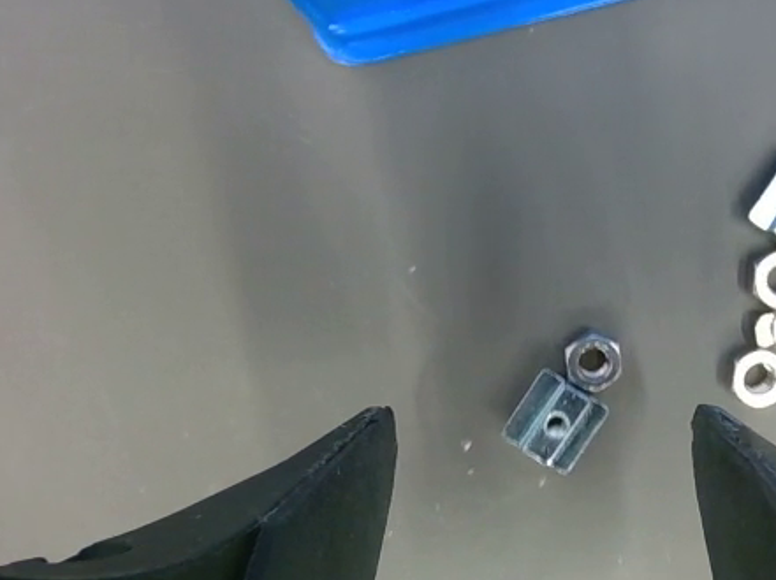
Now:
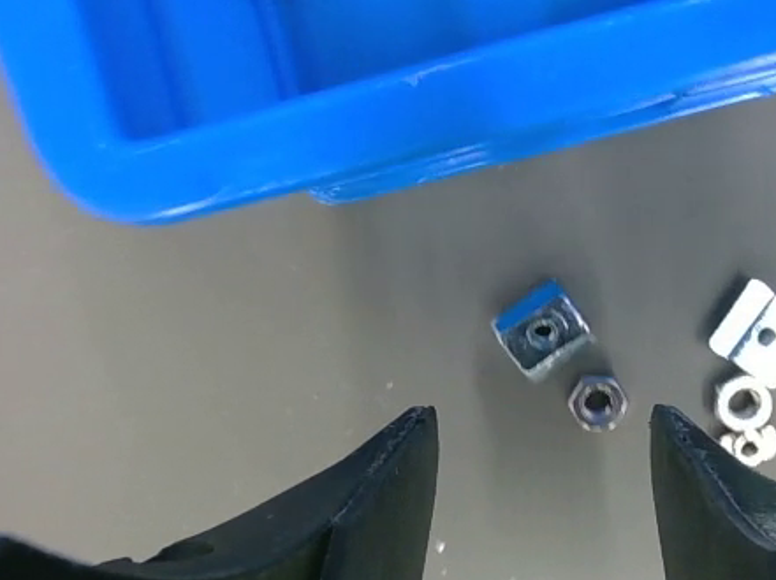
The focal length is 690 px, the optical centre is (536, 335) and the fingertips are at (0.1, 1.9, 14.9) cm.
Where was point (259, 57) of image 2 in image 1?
out of view
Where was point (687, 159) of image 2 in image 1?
[722, 21]
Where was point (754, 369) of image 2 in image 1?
out of view
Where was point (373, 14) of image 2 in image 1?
out of view
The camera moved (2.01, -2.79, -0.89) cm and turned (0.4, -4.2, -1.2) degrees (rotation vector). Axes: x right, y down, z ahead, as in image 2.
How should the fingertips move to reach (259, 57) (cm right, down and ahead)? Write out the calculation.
Match in image 1: out of view, so can't triangulate
Depth ~ 14.2 cm
Right of the camera = (x - centre x) * depth / focal length = (259 - 536) * 14.2 / 690 = -5.7 cm
Down from the camera = (y - centre y) * depth / focal length = (57 - 335) * 14.2 / 690 = -5.7 cm
From the fingertips = (right, down, depth) - fingertips = (-5.7, -5.7, 14.2) - (0.1, 1.9, 14.9) = (-5.8, -7.6, -0.7) cm
Between the fingers? no
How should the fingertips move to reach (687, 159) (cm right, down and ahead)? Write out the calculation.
Match in image 1: (722, 21)
Lens distortion: small
With the camera's turn undone = (722, 21) rotated by (-0.4, 4.2, 1.2) degrees = (783, 24)
Disparity in y = 24 - 159 = -135 px
Pixels from centre = 24 - 335 = -311 px
Depth = (focal length * move down - pixels from centre * move ahead) / disparity = (690 * (-2.79) - (-311) * (-0.89)) / (-135) = (-1925.1 - 276.79) / (-135) = -2201.89 / (-135) = 16.3 cm
Right of the camera = (x - centre x) * depth / focal length = (687 - 536) * 16.3 / 690 = 3.6 cm
Down from the camera = (y - centre y) * depth / focal length = (159 - 335) * 16.3 / 690 = -4.2 cm
From the fingertips = (right, down, depth) - fingertips = (3.6, -4.2, 16.3) - (0.1, 1.9, 14.9) = (3.5, -6.1, 1.4) cm
Between the fingers? no
